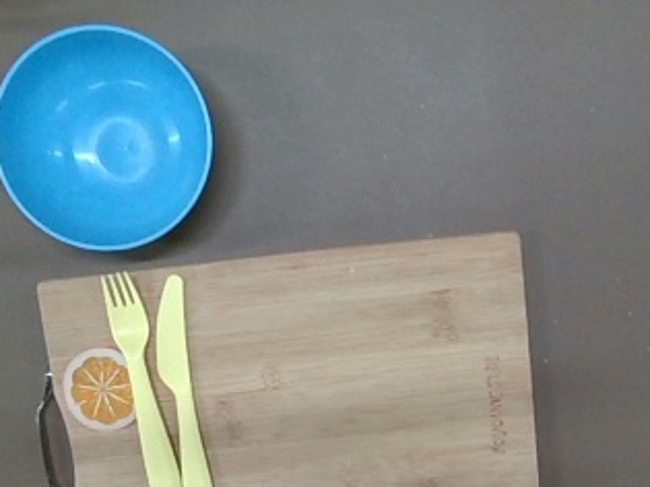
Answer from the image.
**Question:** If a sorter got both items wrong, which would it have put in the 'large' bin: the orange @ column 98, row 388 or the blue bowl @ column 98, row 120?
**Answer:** The orange.

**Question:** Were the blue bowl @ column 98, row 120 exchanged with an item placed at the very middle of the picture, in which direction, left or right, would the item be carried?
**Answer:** Left.

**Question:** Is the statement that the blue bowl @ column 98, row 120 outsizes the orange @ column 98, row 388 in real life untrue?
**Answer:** No.

